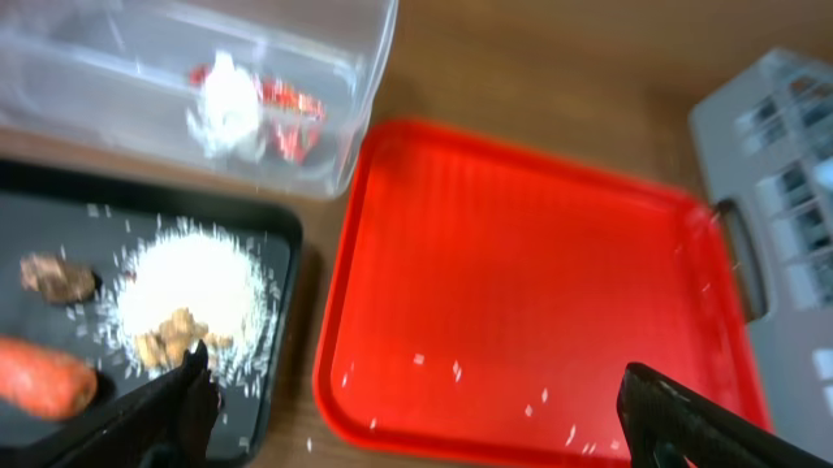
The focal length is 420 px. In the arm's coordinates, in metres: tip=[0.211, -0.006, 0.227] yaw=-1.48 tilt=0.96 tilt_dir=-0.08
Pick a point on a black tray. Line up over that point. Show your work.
Black tray: pixel (47, 195)
Spot straight below the gripper: (334, 431)
Offset right in the image ~ -0.233 m
Offset up in the image ~ 0.159 m
Image right, in the arm's axes = (cos(yaw), sin(yaw)) = (cos(-1.48), sin(-1.48)) = (0.091, -0.996)
Image up, in the arm's axes = (-sin(yaw), cos(yaw)) = (0.996, 0.091)
Move = offset right * image right + offset up * image up = -0.233 * (0.091, -0.996) + 0.159 * (0.996, 0.091) = (0.137, 0.247) m
New position = tip + move = (0.211, -0.006) + (0.137, 0.247) = (0.348, 0.241) m
Length of the move = sqrt(0.137**2 + 0.247**2) = 0.282 m
Lined up to begin with (within 0.02 m)? 0.282 >= 0.02, so no
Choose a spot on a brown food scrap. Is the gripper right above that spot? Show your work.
Brown food scrap: pixel (61, 280)
Spot straight below the gripper: (334, 431)
Offset right in the image ~ -0.186 m
Offset up in the image ~ 0.084 m
Image right, in the arm's axes = (cos(yaw), sin(yaw)) = (cos(-1.48), sin(-1.48)) = (0.091, -0.996)
Image up, in the arm's axes = (-sin(yaw), cos(yaw)) = (0.996, 0.091)
Move = offset right * image right + offset up * image up = -0.186 * (0.091, -0.996) + 0.084 * (0.996, 0.091) = (0.067, 0.193) m
New position = tip + move = (0.211, -0.006) + (0.067, 0.193) = (0.278, 0.187) m
Length of the move = sqrt(0.067**2 + 0.193**2) = 0.204 m
Lined up (within 0.02 m)? 0.204 >= 0.02, so no
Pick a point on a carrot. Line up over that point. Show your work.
Carrot: pixel (47, 381)
Spot straight below the gripper: (334, 431)
Offset right in the image ~ -0.171 m
Offset up in the image ~ 0.022 m
Image right, in the arm's axes = (cos(yaw), sin(yaw)) = (cos(-1.48), sin(-1.48)) = (0.091, -0.996)
Image up, in the arm's axes = (-sin(yaw), cos(yaw)) = (0.996, 0.091)
Move = offset right * image right + offset up * image up = -0.171 * (0.091, -0.996) + 0.022 * (0.996, 0.091) = (0.006, 0.172) m
New position = tip + move = (0.211, -0.006) + (0.006, 0.172) = (0.217, 0.166) m
Length of the move = sqrt(0.006**2 + 0.172**2) = 0.172 m
Lined up to begin with (within 0.02 m)? 0.172 >= 0.02, so no
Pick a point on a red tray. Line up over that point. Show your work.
Red tray: pixel (534, 272)
Spot straight below the gripper: (334, 431)
Offset right in the image ~ 0.174 m
Offset up in the image ~ 0.141 m
Image right, in the arm's axes = (cos(yaw), sin(yaw)) = (cos(-1.48), sin(-1.48)) = (0.091, -0.996)
Image up, in the arm's axes = (-sin(yaw), cos(yaw)) = (0.996, 0.091)
Move = offset right * image right + offset up * image up = 0.174 * (0.091, -0.996) + 0.141 * (0.996, 0.091) = (0.156, -0.160) m
New position = tip + move = (0.211, -0.006) + (0.156, -0.160) = (0.367, -0.166) m
Length of the move = sqrt(0.156**2 + (-0.160)**2) = 0.223 m
Lined up to begin with (within 0.02 m)? 0.223 >= 0.02, so no
